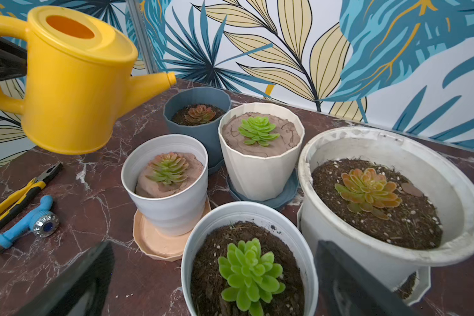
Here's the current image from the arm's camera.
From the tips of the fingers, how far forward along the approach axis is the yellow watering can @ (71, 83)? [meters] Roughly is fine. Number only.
0.13
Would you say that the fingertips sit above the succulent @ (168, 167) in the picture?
no
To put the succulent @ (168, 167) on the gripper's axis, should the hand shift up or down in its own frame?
down
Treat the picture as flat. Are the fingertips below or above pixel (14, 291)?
above
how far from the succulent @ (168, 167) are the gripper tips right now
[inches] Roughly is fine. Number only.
9
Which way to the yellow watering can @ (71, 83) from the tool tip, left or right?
left
